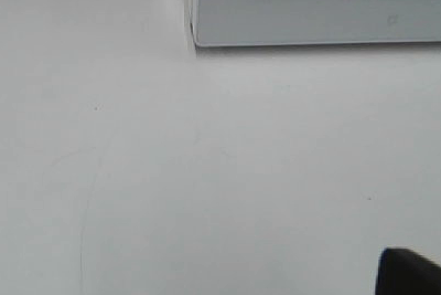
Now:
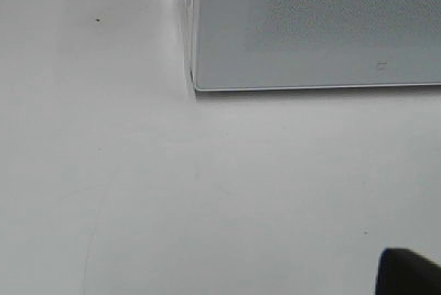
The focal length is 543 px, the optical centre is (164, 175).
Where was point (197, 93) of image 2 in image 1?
[198, 48]
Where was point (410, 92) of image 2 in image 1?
[422, 47]
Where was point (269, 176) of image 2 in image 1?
[272, 137]
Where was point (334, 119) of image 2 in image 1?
[342, 77]
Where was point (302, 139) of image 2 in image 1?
[307, 98]
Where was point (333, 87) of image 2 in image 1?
[341, 42]
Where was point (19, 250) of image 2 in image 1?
[10, 213]
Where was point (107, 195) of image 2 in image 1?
[102, 156]
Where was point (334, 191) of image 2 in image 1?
[339, 154]
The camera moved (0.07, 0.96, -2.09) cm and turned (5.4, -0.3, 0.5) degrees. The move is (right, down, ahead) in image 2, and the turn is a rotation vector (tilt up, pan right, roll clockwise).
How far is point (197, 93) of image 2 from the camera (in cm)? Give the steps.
Match in image 1: (198, 48)
Lens distortion: small
Corrected for the turn = (198, 48) rotated by (-5.4, 0.3, -0.5) degrees = (199, 101)
Shift in y = 101 - 93 = 8 px, too small to triangulate
Depth by eye: about 54.9 cm
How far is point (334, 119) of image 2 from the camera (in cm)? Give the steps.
Match in image 1: (342, 77)
Lens distortion: small
Corrected for the turn = (342, 77) rotated by (-5.4, 0.3, -0.5) degrees = (342, 127)
Shift in x = 342 - 334 = 8 px, too small to triangulate
Depth by eye: about 52.2 cm
